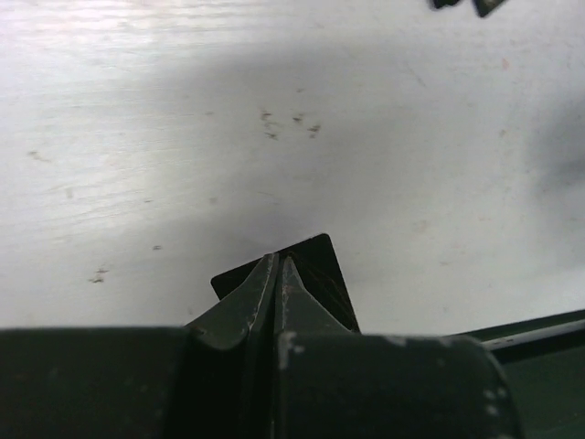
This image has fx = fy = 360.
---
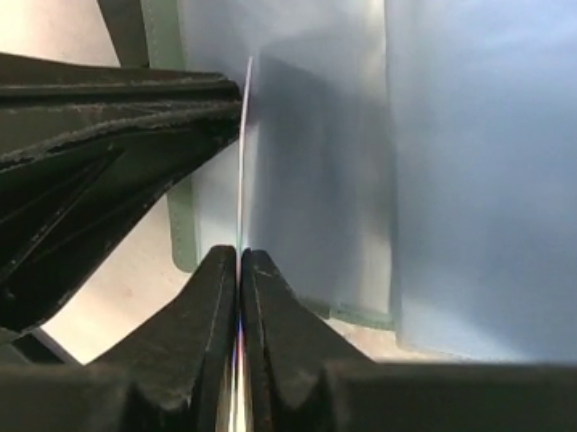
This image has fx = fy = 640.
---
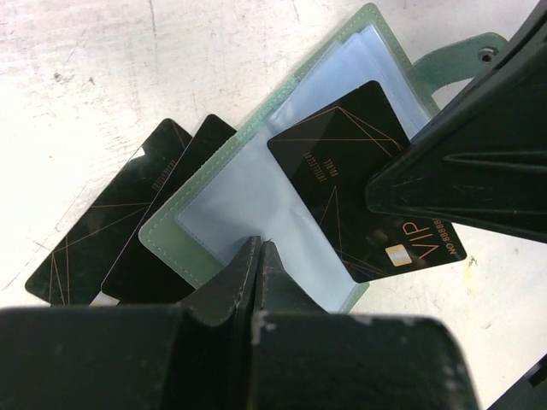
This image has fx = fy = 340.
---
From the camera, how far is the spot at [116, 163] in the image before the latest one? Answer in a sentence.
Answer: The depth is 0.145 m.
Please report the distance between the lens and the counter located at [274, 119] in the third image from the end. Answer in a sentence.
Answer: That's 0.130 m.
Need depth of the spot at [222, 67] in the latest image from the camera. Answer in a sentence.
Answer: The camera is 0.149 m from the spot at [222, 67] in the latest image.
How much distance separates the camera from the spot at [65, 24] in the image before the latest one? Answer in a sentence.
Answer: Its depth is about 0.198 m.
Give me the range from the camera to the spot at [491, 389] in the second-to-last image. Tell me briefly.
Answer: Depth: 0.034 m.
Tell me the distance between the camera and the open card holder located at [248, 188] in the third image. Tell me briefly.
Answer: 0.152 m or so.
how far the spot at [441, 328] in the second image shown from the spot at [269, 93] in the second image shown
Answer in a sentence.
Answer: My estimate is 0.073 m.
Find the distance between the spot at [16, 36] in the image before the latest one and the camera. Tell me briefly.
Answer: About 0.213 m.
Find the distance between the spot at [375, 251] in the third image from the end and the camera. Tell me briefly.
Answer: Depth: 0.161 m.
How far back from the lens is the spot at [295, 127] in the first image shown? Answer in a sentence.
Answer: The spot at [295, 127] in the first image shown sits about 0.132 m away.
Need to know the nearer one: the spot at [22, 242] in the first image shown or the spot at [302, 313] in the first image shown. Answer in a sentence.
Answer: The spot at [302, 313] in the first image shown is the nearer one.
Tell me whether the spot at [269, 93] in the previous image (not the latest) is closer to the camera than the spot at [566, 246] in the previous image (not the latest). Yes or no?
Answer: No
